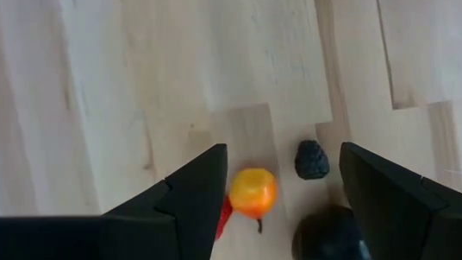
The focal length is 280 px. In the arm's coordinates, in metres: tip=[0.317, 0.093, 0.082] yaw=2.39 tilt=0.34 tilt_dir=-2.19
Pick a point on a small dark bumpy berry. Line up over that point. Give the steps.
Small dark bumpy berry: at (311, 159)
Going straight down, the gripper lands at: (284, 134)
Error right in the image ≈ 0.018 m
Error up in the image ≈ -0.016 m
Image right, in the arm's axes = (cos(yaw), sin(yaw)) = (cos(2.39), sin(2.39)) = (-0.731, 0.683)
Image up, in the arm's axes = (-sin(yaw), cos(yaw)) = (-0.683, -0.731)
Move = error right × image right + error up × image up = 0.018 × (-0.731, 0.683) + (-0.016) × (-0.683, -0.731) = (-0.002, 0.024) m
New position = tip + move = (0.317, 0.093) + (-0.002, 0.024) = (0.315, 0.117) m
Length of the move = √((-0.002)² + 0.024²) = 0.024 m
Lined up already (within 0.02 m)? 0.024 ≥ 0.02, so no
